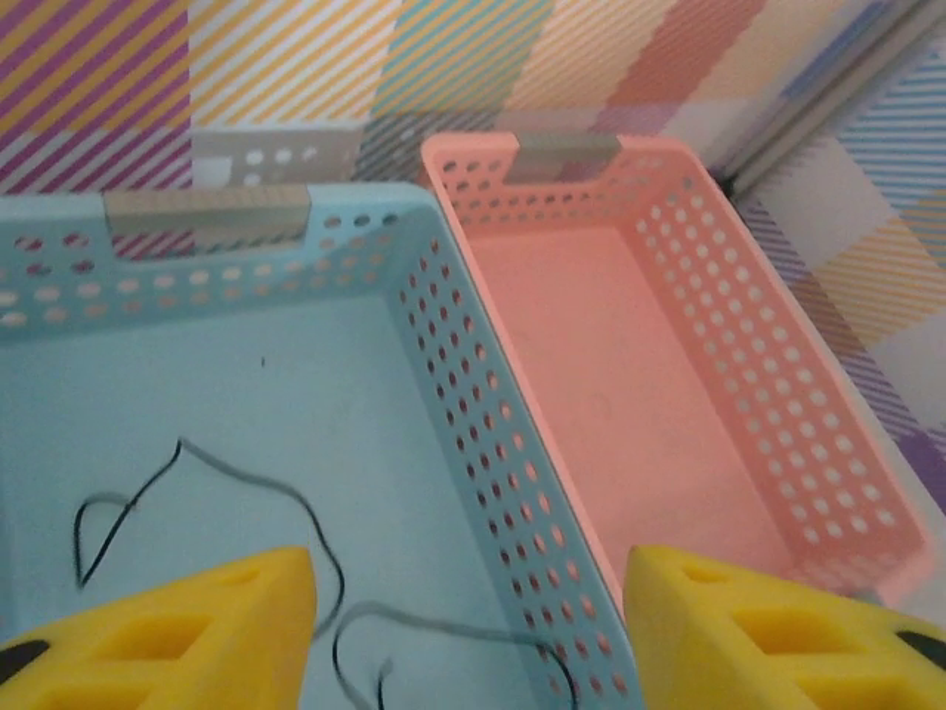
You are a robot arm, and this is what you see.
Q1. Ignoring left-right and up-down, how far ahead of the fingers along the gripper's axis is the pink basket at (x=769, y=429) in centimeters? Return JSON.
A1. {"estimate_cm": 24.8}

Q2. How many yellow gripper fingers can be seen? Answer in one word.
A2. Two

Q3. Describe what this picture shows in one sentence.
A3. A gripper with yellow fingers is above a light blue perforated basket with a thin dark cord or wire in it, next to an empty pink basket on a colourful patterned surface.

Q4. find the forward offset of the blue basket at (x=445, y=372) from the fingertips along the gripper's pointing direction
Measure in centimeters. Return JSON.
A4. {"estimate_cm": 19.5}

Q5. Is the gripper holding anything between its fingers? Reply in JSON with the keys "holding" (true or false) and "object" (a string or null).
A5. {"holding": false, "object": null}

